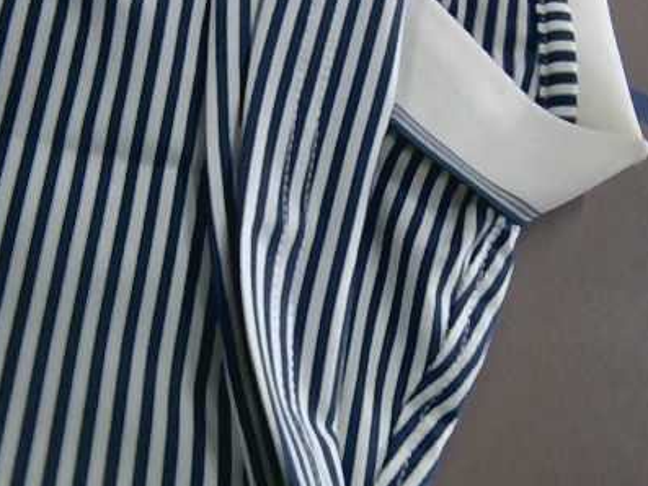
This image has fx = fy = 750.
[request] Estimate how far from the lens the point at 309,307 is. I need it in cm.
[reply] 19.3 centimeters
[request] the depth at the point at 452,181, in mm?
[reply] 216 millimeters
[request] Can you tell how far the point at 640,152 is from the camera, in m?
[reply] 0.228 meters
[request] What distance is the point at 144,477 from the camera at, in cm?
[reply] 17.4 centimeters
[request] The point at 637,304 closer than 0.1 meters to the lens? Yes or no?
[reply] no
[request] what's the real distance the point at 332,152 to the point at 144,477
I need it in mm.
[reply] 95 millimeters
